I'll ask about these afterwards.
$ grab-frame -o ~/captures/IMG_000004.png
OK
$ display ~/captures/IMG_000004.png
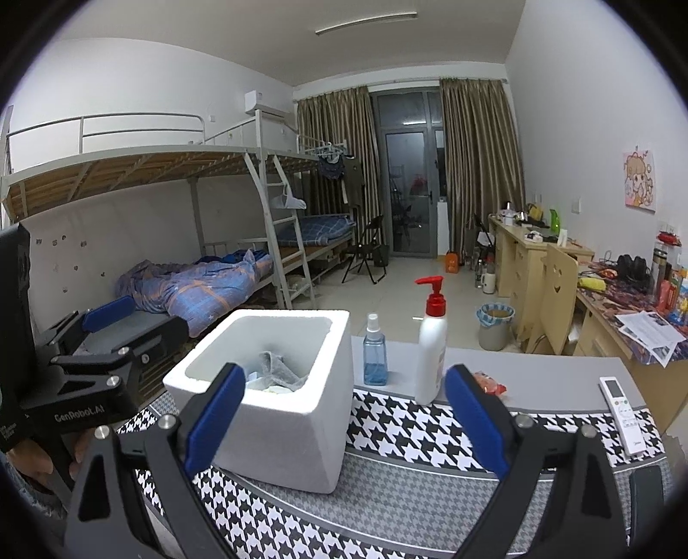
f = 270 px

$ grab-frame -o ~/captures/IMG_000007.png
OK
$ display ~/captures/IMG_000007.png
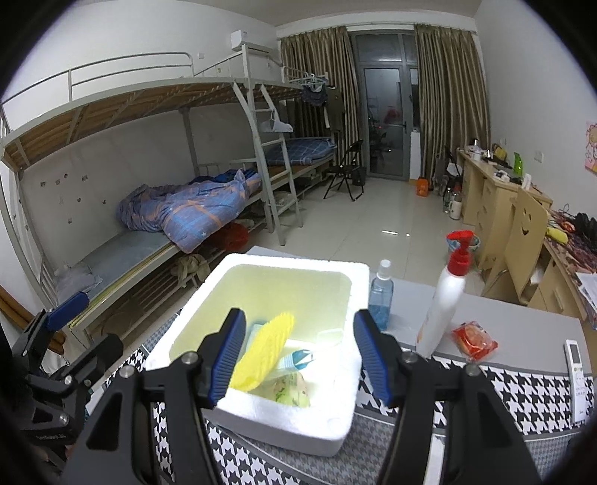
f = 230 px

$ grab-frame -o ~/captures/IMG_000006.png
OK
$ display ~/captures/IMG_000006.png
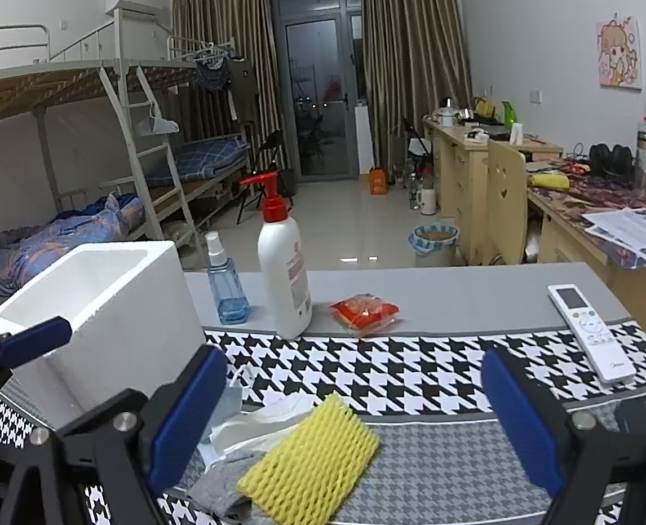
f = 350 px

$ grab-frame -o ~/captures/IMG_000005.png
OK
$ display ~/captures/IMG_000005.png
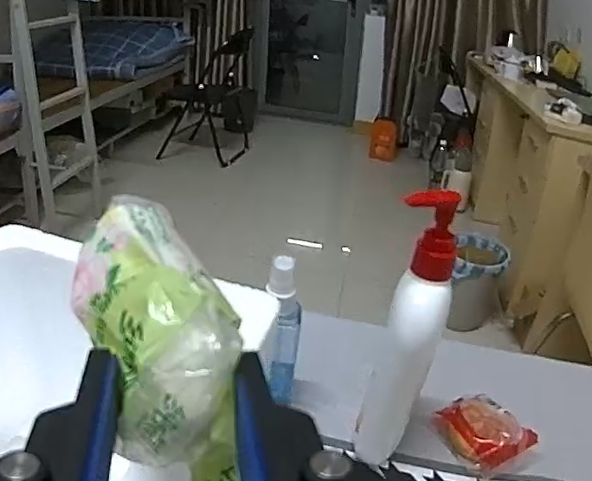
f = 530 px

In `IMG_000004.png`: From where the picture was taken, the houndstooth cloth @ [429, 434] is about 1.0 ft away.
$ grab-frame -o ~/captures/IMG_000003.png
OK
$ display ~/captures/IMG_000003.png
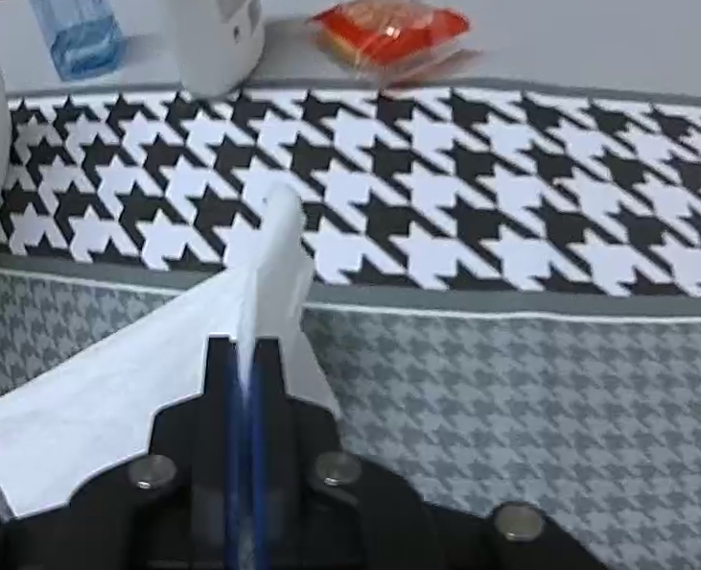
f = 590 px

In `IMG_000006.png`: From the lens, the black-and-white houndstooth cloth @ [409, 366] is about 1.2 ft away.
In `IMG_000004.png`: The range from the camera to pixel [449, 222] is 11.3 ft.
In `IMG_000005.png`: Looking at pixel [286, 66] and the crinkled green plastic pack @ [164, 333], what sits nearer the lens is the crinkled green plastic pack @ [164, 333].
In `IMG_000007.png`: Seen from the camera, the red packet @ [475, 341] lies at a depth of 0.9 ft.
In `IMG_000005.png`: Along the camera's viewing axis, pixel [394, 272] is 6.9 ft out.
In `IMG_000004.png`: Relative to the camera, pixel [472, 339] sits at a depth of 5.8 ft.
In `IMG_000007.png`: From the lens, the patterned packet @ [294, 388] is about 0.8 ft away.
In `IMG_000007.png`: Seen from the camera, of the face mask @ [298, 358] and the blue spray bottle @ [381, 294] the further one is the blue spray bottle.
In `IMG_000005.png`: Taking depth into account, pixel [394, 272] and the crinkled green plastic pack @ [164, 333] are 6.7 ft apart.
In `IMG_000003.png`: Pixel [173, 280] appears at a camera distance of 0.7 ft.
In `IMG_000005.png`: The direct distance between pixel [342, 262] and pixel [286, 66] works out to 7.3 ft.
